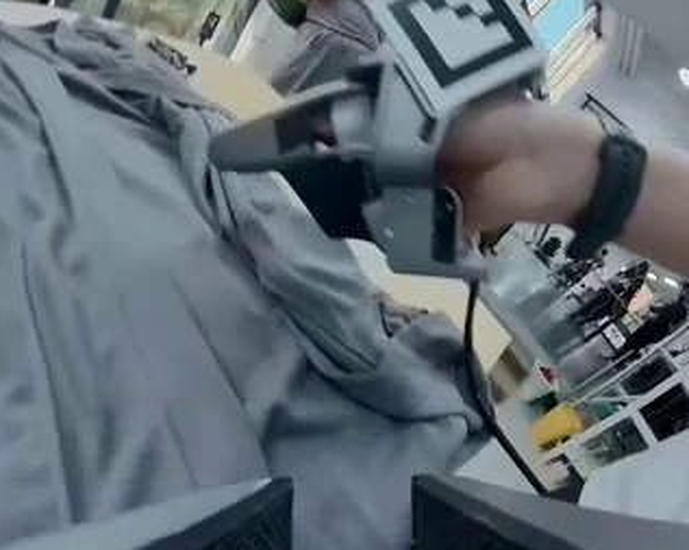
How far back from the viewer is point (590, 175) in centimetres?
13.7

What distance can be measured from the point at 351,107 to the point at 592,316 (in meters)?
5.073

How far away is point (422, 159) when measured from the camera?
0.493ft

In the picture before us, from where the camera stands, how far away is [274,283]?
0.840 feet

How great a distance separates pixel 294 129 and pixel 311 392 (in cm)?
16.6

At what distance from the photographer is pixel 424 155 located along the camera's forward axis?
0.489 feet

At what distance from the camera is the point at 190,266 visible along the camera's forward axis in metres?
0.228

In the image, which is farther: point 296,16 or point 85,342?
point 296,16

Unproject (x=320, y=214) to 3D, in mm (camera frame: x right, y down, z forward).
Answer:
(-16, -40, 217)

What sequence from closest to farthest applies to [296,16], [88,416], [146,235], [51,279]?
1. [88,416]
2. [51,279]
3. [146,235]
4. [296,16]

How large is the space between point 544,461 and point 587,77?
631.5 centimetres

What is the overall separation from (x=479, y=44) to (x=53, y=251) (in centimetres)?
25.8

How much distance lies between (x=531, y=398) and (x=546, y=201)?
2496 millimetres

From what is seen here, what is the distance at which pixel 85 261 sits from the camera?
0.589ft

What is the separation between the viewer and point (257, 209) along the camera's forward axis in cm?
31.9

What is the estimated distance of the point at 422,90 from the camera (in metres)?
0.138

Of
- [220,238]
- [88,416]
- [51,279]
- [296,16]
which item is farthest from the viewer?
[296,16]

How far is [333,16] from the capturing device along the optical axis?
172.9 cm

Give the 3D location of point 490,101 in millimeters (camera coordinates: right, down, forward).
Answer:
(70, -86, 146)

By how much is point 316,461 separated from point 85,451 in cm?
12.8

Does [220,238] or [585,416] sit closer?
[220,238]

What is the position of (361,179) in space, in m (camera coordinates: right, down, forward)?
(0.010, -0.058, 0.197)

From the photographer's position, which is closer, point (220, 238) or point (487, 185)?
point (487, 185)
